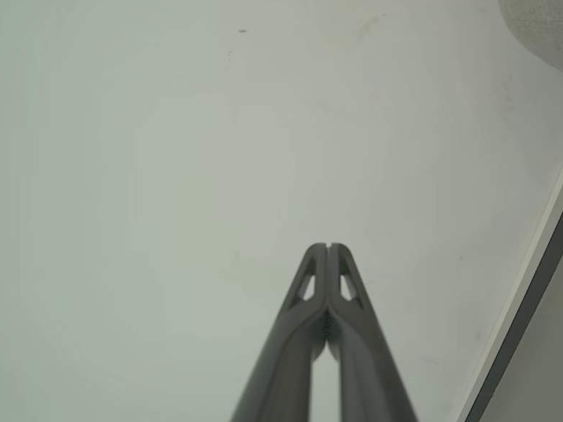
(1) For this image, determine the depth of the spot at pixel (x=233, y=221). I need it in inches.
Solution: 24.0
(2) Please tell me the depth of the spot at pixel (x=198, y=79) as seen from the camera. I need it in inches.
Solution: 20.4
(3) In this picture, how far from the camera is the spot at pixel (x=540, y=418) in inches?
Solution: 23.3
